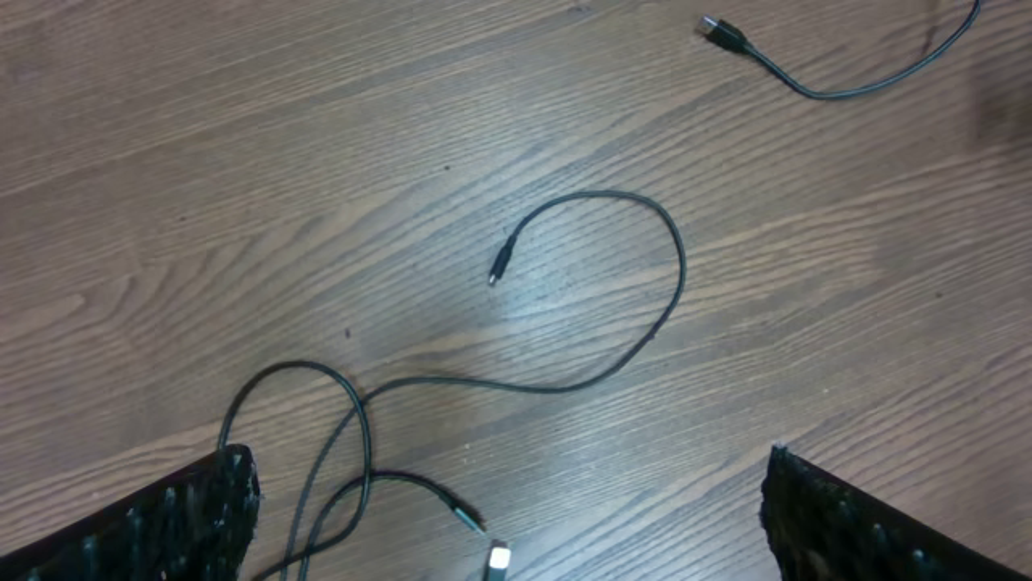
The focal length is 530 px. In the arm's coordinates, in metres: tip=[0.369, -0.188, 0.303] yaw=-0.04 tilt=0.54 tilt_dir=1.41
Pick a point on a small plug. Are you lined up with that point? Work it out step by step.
Small plug: at (715, 29)
Where the gripper would land: (486, 366)
Error right in the picture: about 0.181 m
Error up in the picture: about 0.272 m
Picture right, in the arm's axes = (cos(yaw), sin(yaw)) = (cos(-0.04), sin(-0.04)) = (0.999, -0.040)
Picture up, in the arm's axes = (-sin(yaw), cos(yaw)) = (0.040, 0.999)
Move = error right * picture right + error up * picture up = 0.181 * (0.999, -0.040) + 0.272 * (0.040, 0.999) = (0.192, 0.264) m
Goal = tip + move = (0.369, -0.188) + (0.192, 0.264) = (0.561, 0.076) m
Length of the move = sqrt(0.192^2 + 0.264^2) = 0.326 m
Lined up (within 0.02 m)? 0.326 >= 0.02, so no
